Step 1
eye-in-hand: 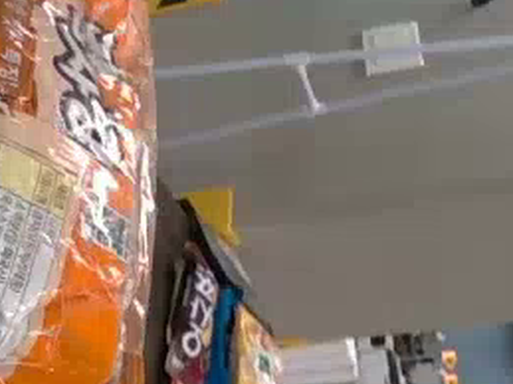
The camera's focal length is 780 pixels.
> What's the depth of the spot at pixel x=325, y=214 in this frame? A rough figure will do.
Roughly 158 cm.
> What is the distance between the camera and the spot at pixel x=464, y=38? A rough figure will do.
Roughly 162 cm.
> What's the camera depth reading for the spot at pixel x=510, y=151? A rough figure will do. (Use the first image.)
Roughly 152 cm.
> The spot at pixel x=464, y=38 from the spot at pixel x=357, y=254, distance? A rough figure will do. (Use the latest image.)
Roughly 50 cm.
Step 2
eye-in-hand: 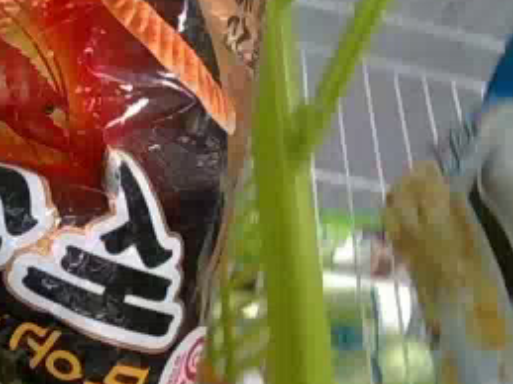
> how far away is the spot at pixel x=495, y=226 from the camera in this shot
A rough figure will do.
Roughly 42 cm.
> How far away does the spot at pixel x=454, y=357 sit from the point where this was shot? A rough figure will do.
Roughly 44 cm.
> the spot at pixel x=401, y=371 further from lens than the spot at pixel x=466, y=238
Yes.
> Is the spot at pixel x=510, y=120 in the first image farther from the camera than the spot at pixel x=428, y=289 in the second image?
Yes.
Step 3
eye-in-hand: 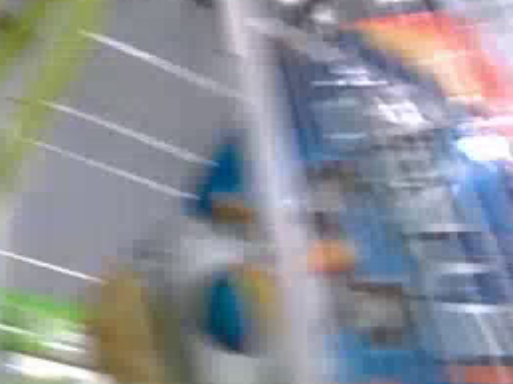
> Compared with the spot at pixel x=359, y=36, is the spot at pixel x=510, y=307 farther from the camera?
No.
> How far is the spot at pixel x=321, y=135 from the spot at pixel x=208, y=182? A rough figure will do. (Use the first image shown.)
Roughly 25 cm.
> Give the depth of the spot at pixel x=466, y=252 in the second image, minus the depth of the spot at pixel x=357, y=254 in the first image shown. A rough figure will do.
-130 cm.
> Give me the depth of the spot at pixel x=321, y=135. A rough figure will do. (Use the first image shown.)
Roughly 162 cm.
